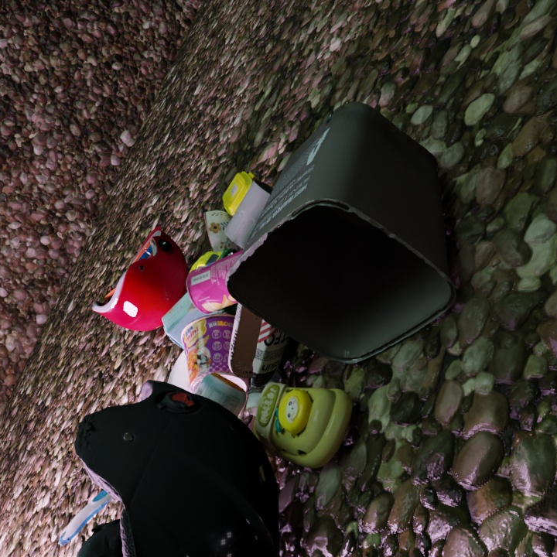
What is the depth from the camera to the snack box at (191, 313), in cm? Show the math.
Opposite edges: (226, 249), (173, 342)
Real size across the view ≈ 18.5 cm
Size in pixels = √((226 - 173)² + (342 - 249)²) = 107 px
Focal length ≈ 710 px
Depth = focal length · real size / size in pixels = 710 · 18.5 / 107 = 122.8 cm
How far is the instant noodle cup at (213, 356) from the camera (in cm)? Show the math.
Opposite edges: (194, 320), (193, 390)
Real size across the view ≈ 10.4 cm
Size in pixels = √((194 - 193)² + (390 - 320)²) = 70 px
Depth = focal length · real size / size in pixels = 710 · 10.4 / 70 = 105.5 cm
